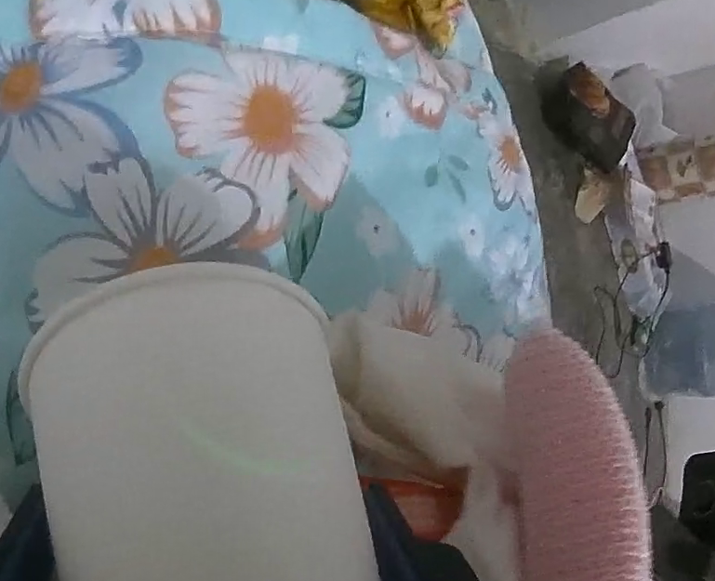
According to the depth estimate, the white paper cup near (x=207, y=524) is 8.0 centimeters from the camera.
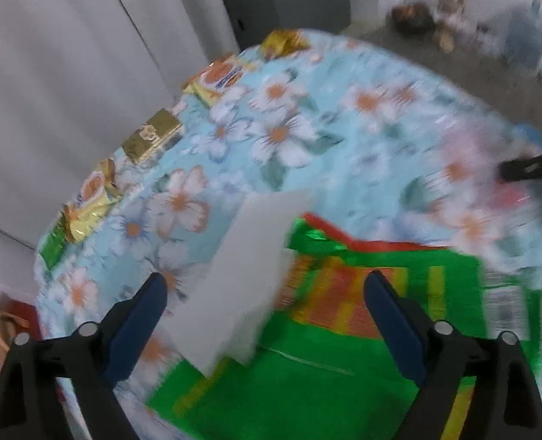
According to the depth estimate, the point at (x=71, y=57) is 51.5 centimeters from the camera.
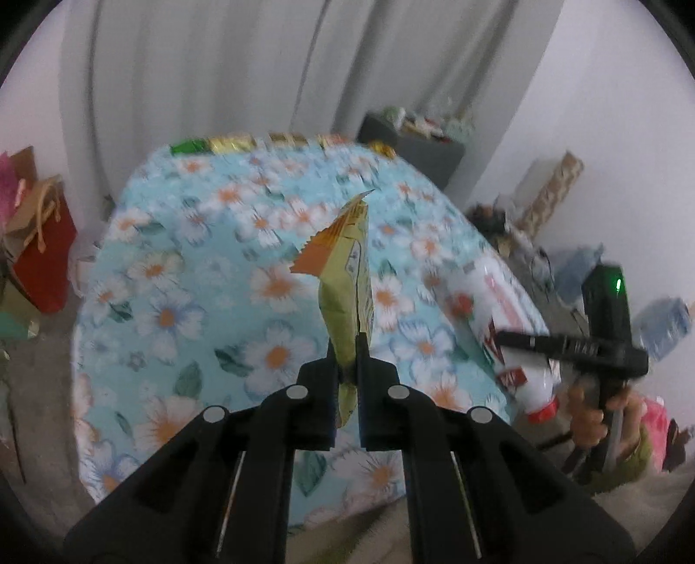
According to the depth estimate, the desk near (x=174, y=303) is 20.0 centimeters from the camera.
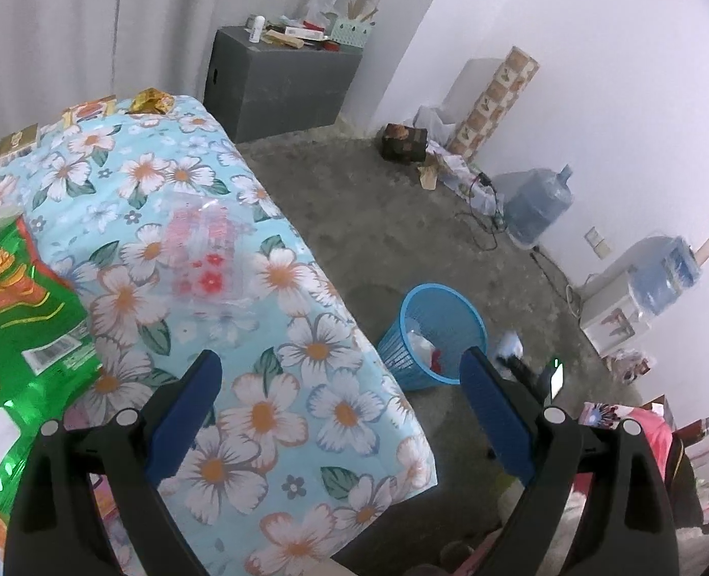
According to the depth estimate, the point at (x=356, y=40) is 104.1 centimeters from the camera.
